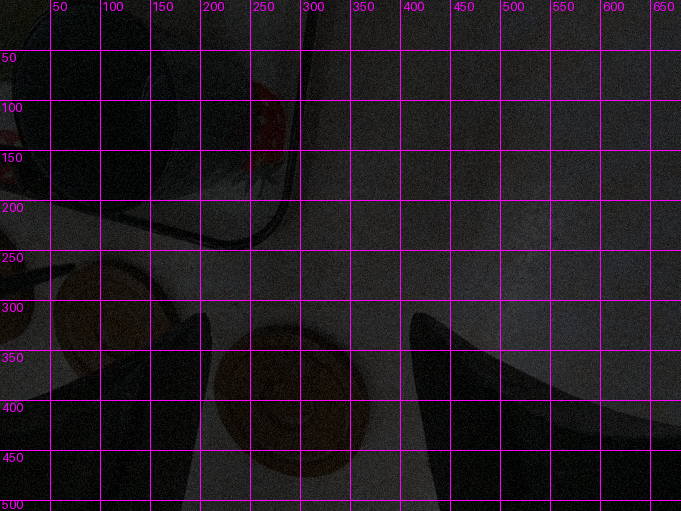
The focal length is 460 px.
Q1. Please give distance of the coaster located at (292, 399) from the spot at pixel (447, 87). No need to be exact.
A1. About 216 mm.

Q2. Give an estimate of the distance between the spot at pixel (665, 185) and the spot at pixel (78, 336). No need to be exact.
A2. About 391 mm.

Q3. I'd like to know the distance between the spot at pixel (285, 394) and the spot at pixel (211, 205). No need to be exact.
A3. About 135 mm.

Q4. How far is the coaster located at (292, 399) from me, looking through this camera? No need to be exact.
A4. About 309 mm.

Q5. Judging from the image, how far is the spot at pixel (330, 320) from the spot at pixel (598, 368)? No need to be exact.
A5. About 155 mm.

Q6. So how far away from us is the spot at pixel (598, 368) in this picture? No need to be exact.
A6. About 257 mm.

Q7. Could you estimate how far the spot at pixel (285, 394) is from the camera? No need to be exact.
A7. About 310 mm.

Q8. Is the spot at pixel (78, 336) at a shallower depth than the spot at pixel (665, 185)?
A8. Nope.

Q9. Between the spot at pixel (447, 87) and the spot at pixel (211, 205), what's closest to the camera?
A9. The spot at pixel (447, 87).

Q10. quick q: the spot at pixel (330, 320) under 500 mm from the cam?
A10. Yep.

